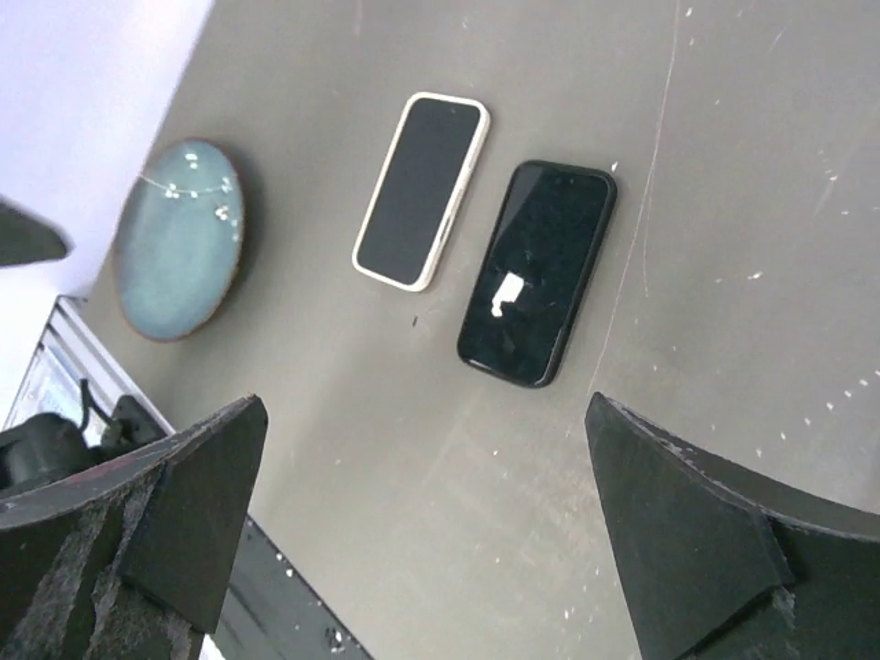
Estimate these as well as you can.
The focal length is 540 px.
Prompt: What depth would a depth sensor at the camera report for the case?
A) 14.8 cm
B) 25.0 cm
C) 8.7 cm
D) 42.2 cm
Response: D

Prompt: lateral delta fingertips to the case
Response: left: 1.1 cm

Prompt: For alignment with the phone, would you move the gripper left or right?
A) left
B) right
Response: B

